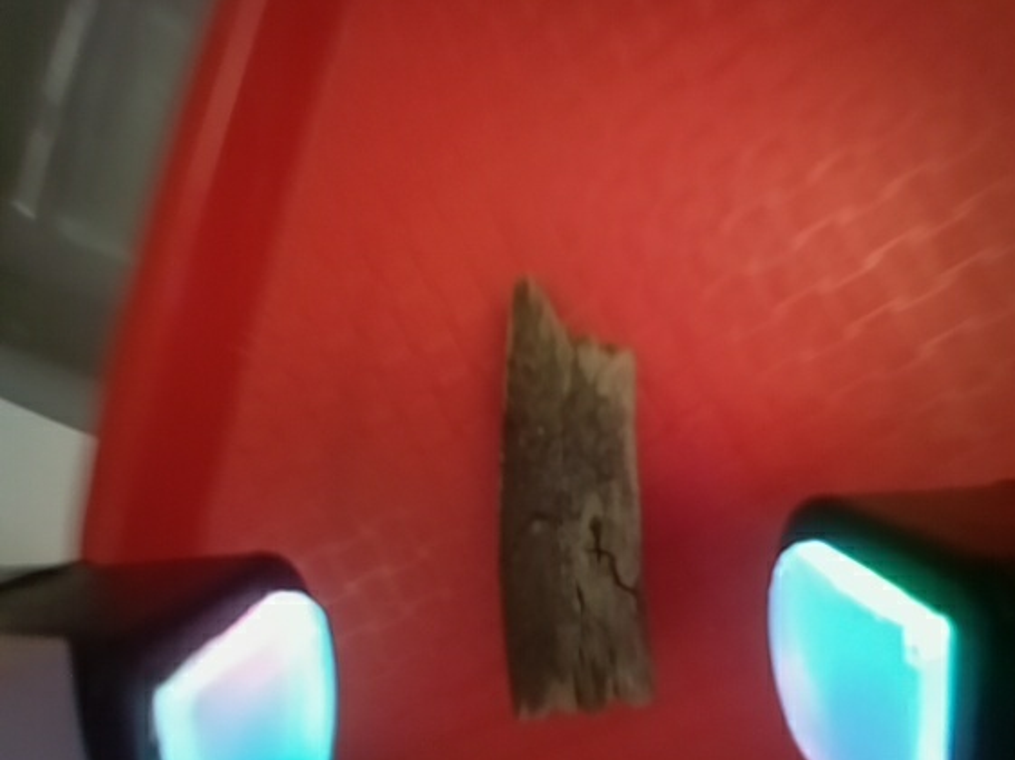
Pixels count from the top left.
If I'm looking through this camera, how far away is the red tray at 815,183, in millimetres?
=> Depth: 102 mm.
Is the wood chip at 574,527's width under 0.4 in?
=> Nope
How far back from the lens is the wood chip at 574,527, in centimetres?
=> The wood chip at 574,527 sits about 9.3 cm away.
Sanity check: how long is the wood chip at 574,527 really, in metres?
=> close to 0.062 m
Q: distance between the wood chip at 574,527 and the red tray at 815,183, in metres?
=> About 0.071 m, straight-line.
